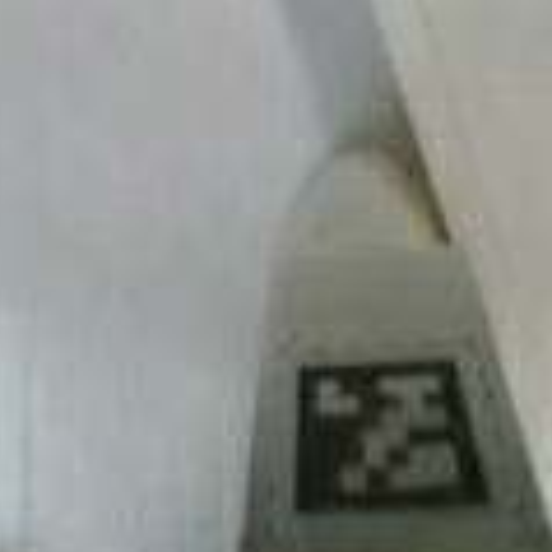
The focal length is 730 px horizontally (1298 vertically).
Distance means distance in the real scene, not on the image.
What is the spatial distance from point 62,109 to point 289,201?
0.142ft

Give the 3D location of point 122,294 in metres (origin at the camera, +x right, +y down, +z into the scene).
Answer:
(-0.030, 0.002, 0.148)

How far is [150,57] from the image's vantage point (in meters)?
0.14

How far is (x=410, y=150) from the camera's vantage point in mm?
137

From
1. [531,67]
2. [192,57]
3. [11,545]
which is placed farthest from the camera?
[11,545]

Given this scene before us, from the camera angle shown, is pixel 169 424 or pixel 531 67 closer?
pixel 531 67

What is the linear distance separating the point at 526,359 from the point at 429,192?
1.00 inches

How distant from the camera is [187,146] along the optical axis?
142mm

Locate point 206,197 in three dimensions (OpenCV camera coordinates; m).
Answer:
(-0.013, -0.008, 0.143)

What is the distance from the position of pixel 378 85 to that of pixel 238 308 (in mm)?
37

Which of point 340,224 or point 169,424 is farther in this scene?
point 169,424

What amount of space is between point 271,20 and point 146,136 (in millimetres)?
27

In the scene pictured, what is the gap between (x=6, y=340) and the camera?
0.15m

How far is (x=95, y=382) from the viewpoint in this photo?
0.15 metres

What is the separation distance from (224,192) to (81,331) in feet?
0.11

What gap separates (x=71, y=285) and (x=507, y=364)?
84 mm

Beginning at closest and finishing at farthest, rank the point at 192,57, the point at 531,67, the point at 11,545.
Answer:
1. the point at 531,67
2. the point at 192,57
3. the point at 11,545

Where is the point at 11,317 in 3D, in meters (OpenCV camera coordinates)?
(-0.052, 0.005, 0.150)

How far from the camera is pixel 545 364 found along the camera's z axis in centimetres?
11.8

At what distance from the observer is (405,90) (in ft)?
0.37

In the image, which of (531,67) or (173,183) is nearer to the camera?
(531,67)

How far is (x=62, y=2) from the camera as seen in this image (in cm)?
13.9

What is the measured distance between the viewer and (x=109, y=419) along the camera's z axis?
153mm
